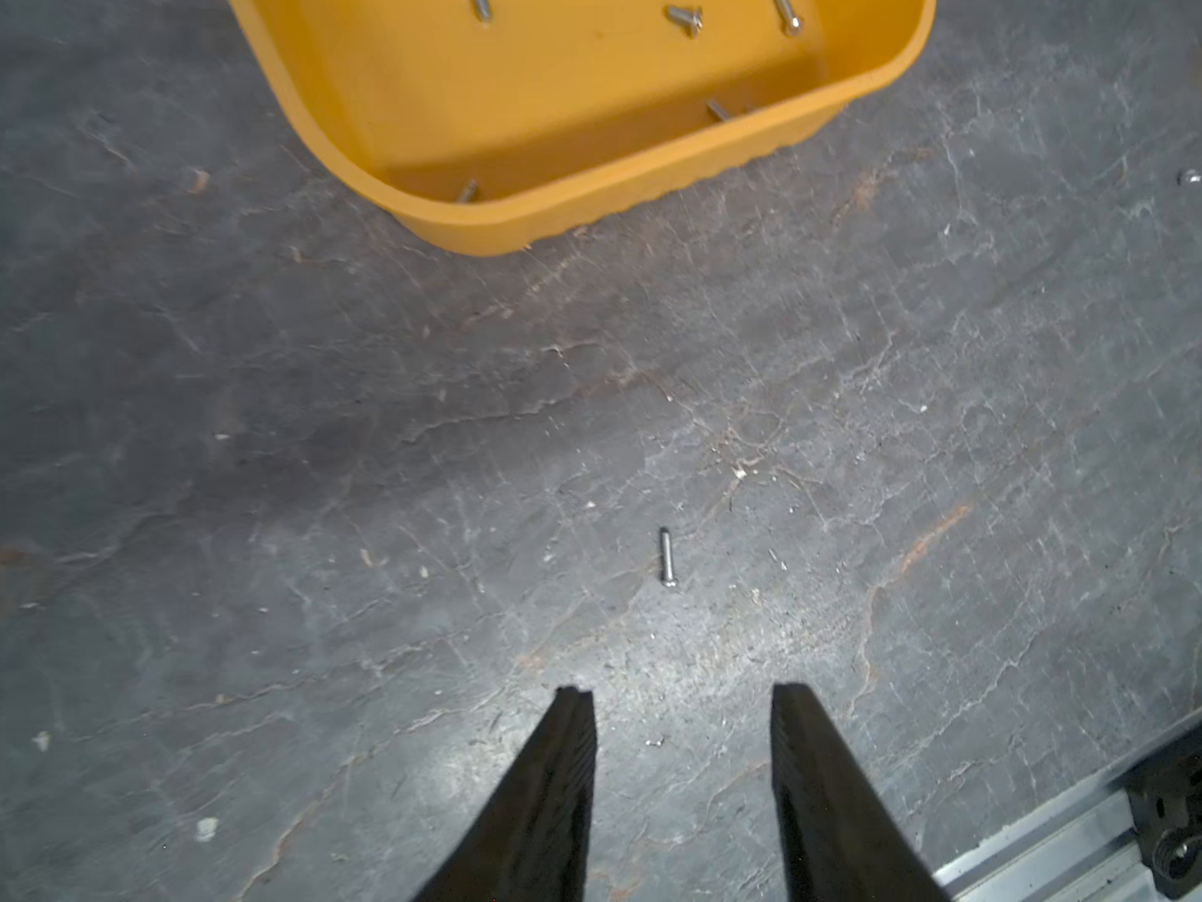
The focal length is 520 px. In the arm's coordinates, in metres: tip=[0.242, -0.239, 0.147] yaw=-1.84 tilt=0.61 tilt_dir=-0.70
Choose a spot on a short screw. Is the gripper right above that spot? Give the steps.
Short screw: at (691, 17)
Going straight down, the gripper lands at: (585, 576)
Error right in the image ≈ 0.044 m
Error up in the image ≈ 0.240 m
Image right, in the arm's axes = (cos(yaw), sin(yaw)) = (cos(-1.84), sin(-1.84)) = (-0.266, -0.964)
Image up, in the arm's axes = (-sin(yaw), cos(yaw)) = (0.964, -0.266)
Move = error right × image right + error up × image up = 0.044 × (-0.266, -0.964) + 0.240 × (0.964, -0.266) = (0.220, -0.106) m
New position = tip + move = (0.242, -0.239) + (0.220, -0.106) = (0.462, -0.345) m
Length of the move = √(0.220² + (-0.106)²) = 0.244 m
Lined up (within 0.02 m)? 0.244 ≥ 0.02, so no
